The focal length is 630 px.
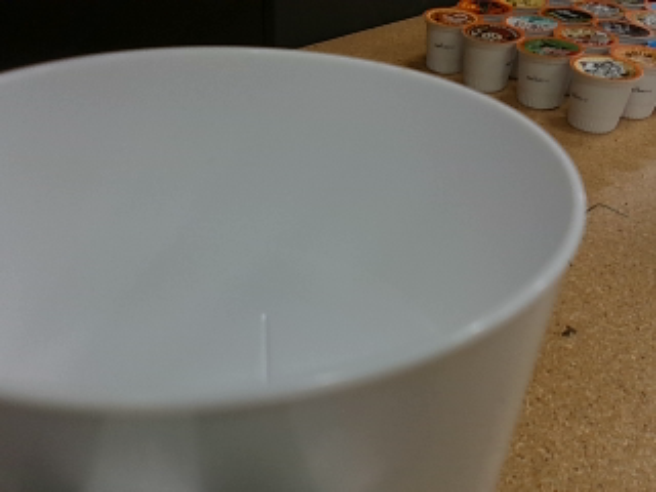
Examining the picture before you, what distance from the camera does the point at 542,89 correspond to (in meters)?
0.488

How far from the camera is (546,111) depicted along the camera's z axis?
1.630ft

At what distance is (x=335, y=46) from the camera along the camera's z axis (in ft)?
1.996

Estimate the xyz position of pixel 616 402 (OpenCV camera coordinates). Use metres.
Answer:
(0.113, 0.064, 0.259)

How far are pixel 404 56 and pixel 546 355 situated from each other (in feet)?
1.264

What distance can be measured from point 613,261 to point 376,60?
320 millimetres

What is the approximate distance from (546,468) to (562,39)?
380 millimetres

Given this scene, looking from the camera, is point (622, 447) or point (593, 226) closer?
point (622, 447)

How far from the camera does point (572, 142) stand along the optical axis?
0.454 metres

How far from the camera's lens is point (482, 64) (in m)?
0.508

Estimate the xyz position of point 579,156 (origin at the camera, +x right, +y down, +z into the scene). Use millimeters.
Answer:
(166, -61, 436)

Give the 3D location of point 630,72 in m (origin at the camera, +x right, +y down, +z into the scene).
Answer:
(0.209, -0.124, 0.453)

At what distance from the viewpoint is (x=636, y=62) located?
1.541 feet

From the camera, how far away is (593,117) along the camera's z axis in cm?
45.9

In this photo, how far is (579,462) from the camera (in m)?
0.235

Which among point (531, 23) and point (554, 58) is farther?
point (531, 23)

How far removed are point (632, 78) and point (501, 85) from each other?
0.354 feet

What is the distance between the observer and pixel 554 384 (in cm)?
26.6

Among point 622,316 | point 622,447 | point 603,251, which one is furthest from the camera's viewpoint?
point 603,251

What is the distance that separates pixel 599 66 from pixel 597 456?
0.319m

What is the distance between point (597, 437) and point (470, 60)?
13.82 inches

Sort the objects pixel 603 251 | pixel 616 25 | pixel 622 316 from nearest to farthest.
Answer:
pixel 622 316 → pixel 603 251 → pixel 616 25
